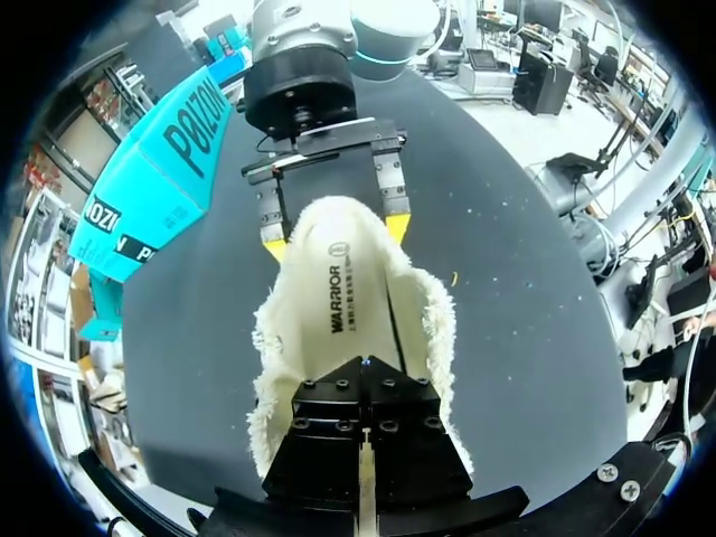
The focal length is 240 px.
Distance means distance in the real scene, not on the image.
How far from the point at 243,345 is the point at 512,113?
2112mm

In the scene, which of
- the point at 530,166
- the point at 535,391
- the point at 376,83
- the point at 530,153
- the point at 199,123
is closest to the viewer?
the point at 535,391

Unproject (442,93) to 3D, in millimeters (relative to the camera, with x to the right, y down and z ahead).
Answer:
(131, -303, 291)

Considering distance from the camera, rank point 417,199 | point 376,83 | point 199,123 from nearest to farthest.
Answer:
point 417,199 → point 199,123 → point 376,83

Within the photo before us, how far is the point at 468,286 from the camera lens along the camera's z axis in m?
0.184

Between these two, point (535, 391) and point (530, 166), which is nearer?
point (535, 391)

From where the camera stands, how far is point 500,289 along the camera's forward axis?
17.8 centimetres

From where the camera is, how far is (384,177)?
0.170m

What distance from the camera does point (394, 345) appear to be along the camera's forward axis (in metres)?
0.146

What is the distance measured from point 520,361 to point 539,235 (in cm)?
12.4

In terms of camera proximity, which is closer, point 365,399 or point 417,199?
point 365,399

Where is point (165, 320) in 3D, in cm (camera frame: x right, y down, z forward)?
(-26.6, 6.0, 23.0)

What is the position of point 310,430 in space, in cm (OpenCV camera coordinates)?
(-1.8, 5.2, 6.6)

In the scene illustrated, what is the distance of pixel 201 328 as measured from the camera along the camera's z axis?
0.216 meters

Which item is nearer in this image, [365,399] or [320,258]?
[365,399]

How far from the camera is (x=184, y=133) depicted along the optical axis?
0.224 m

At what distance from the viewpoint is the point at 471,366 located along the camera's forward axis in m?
0.162

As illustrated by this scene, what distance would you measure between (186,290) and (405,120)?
36.6 cm

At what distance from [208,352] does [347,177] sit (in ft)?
0.806

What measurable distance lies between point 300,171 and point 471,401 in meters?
0.299

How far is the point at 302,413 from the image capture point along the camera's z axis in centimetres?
7.3

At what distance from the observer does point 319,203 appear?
17.4 cm

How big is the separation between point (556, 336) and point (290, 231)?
0.824ft
